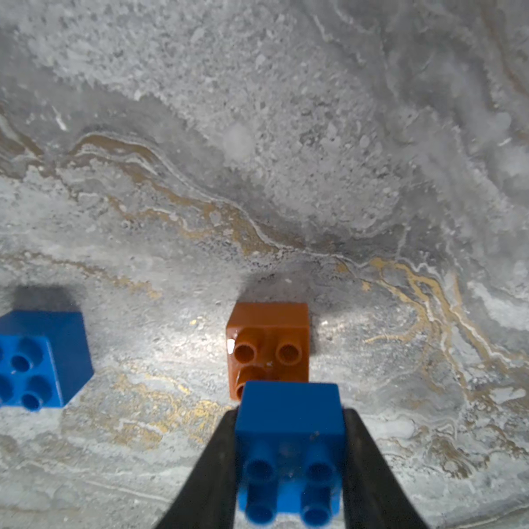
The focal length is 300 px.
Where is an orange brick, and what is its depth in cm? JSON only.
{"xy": [267, 337], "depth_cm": 11.1}
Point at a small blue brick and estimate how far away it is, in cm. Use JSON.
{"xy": [288, 428], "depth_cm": 8.0}
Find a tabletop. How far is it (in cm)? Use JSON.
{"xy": [340, 183], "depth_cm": 11.5}
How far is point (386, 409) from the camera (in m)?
0.143
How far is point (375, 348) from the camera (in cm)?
13.4
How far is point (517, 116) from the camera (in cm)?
10.8
